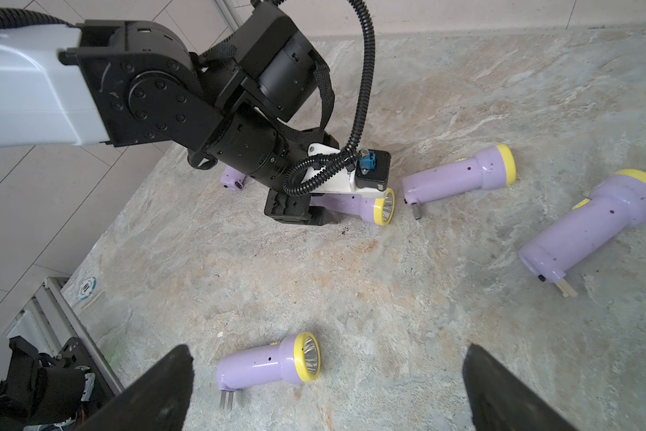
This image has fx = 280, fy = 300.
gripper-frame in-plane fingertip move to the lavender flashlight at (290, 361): 36 millimetres to the left and 186 millimetres down.
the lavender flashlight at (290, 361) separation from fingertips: 228 millimetres.
